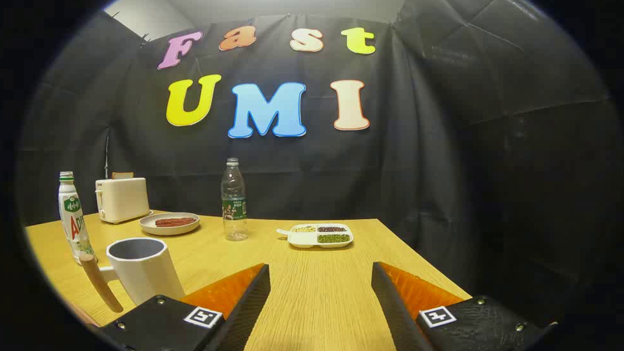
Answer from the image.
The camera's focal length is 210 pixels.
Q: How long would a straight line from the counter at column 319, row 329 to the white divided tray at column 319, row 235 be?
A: 28.5 centimetres
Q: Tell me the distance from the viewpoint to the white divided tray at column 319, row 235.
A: 45.3 centimetres
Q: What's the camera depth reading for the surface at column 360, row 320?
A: 18.2 centimetres
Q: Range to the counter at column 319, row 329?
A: 17.0 centimetres
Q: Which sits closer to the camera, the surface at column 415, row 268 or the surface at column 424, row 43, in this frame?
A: The surface at column 415, row 268
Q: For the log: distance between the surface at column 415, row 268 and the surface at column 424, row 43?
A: 94.9 centimetres
